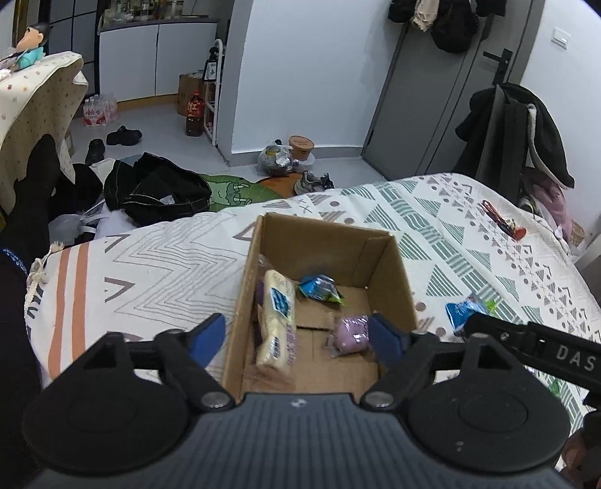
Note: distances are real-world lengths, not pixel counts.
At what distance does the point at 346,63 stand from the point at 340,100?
23.0 centimetres

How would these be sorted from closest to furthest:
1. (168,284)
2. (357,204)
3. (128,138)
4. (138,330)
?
(138,330) < (168,284) < (357,204) < (128,138)

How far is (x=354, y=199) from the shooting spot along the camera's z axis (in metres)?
0.520

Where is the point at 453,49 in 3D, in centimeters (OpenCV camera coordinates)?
(77.7, -100.0, 95.5)

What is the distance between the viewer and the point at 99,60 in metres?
1.363

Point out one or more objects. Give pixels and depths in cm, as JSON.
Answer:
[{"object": "blue-green packet", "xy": [321, 288], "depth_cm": 32.2}, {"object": "open box", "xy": [390, 278], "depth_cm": 29.4}, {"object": "long pale roll", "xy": [275, 320], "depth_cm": 25.9}, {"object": "purple packet", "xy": [351, 333], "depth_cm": 28.6}]

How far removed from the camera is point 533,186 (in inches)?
28.94

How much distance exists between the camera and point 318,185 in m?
1.210

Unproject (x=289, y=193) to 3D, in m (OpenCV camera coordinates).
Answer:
(-0.040, -0.265, 1.281)

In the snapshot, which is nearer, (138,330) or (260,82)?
(138,330)

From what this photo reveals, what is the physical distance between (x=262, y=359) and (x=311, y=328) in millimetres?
95

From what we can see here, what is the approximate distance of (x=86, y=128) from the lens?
1.493 metres

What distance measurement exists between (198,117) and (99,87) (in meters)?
1.116

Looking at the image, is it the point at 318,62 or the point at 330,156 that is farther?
the point at 330,156

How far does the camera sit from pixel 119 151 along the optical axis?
4.347 ft

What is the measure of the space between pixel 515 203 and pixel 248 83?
3.916 feet

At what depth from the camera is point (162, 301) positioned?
0.962 ft

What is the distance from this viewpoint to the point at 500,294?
406 mm
